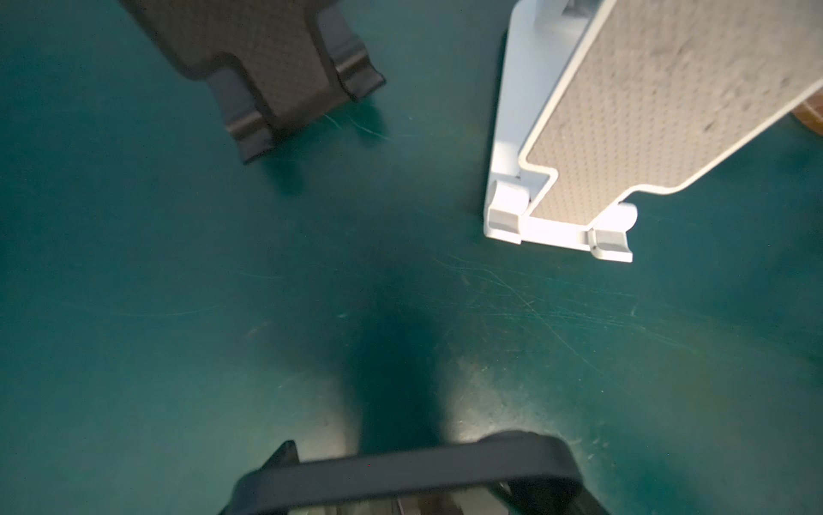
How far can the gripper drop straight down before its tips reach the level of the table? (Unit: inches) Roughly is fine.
2 inches
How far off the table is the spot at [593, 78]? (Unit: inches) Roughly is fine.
3 inches
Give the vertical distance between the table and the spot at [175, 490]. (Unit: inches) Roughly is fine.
0 inches
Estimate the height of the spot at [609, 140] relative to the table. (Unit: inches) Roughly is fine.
2 inches
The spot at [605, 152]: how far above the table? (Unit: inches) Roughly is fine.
2 inches
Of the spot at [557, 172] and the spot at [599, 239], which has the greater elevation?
The spot at [557, 172]
